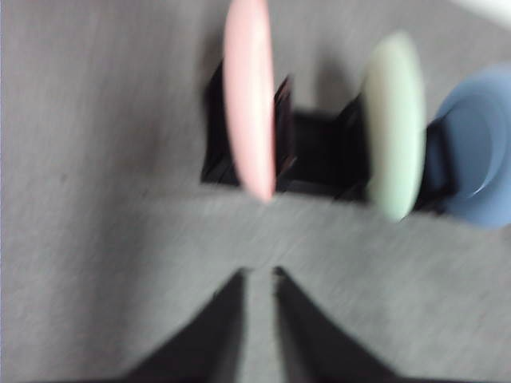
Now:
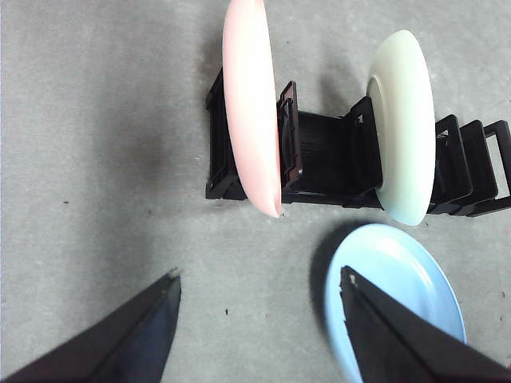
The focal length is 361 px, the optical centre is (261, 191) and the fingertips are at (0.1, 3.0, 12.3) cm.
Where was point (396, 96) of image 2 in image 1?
[388, 96]
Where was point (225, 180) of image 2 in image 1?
[220, 165]
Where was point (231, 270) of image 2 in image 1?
[222, 252]
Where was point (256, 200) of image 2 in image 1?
[250, 185]
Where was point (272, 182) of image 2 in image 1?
[266, 169]
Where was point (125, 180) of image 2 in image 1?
[123, 161]
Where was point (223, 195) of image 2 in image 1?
[218, 179]
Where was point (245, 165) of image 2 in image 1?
[240, 152]
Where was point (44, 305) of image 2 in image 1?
[37, 273]
